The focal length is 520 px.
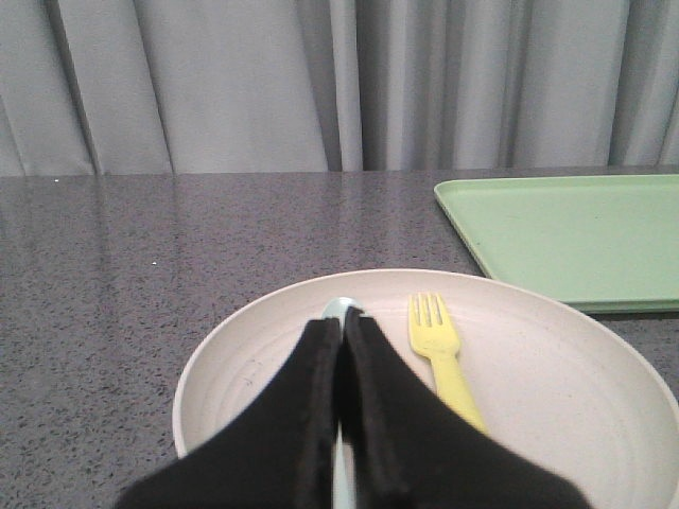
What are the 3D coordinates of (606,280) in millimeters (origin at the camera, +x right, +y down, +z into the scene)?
(180, 33, 355)

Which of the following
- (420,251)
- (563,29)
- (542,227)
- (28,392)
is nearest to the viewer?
(28,392)

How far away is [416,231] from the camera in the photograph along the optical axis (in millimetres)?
455

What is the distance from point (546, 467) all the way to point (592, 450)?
0.074 feet

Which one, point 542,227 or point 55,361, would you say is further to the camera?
point 542,227

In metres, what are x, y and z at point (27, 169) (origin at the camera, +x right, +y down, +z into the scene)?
(-0.386, -0.076, 0.647)

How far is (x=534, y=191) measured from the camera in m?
0.545

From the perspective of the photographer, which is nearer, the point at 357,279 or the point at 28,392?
the point at 28,392

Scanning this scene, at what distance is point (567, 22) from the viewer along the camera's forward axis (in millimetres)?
605

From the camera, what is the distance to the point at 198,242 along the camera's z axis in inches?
17.34

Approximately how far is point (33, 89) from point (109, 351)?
1.486 ft

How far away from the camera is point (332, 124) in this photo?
0.652m

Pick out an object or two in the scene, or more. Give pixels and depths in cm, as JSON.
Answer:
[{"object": "yellow fork", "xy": [440, 355], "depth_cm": 26.5}, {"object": "pale spoon", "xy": [337, 309], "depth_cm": 29.4}]

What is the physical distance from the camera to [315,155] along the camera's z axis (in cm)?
65.2

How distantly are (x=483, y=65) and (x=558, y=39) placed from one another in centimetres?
9.1

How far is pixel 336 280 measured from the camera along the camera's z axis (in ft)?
1.014

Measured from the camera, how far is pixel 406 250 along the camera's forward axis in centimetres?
41.6

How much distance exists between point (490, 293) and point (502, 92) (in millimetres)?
413
